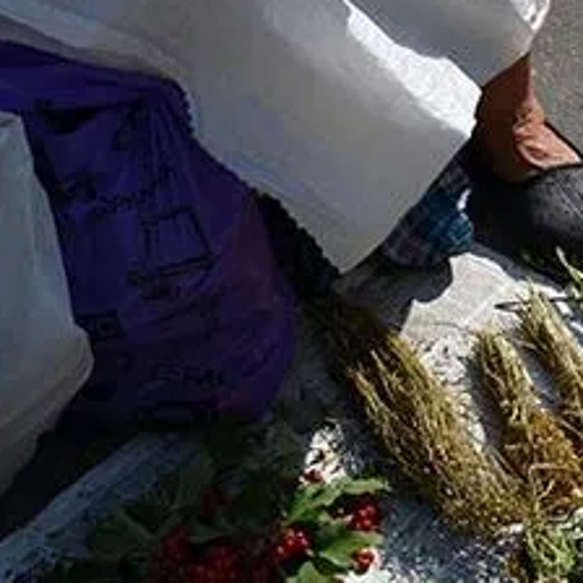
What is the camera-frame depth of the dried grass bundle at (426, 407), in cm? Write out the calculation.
Edge pixels: (329, 294), (495, 536)
Real size across the view ≈ 30.9 cm
Size in pixels = √((495 - 329)² + (536 - 294)²) = 293 px
Focal length ≈ 2530 px
Depth = focal length · real size / size in pixels = 2530 · 30.9 / 293 = 266.8 cm
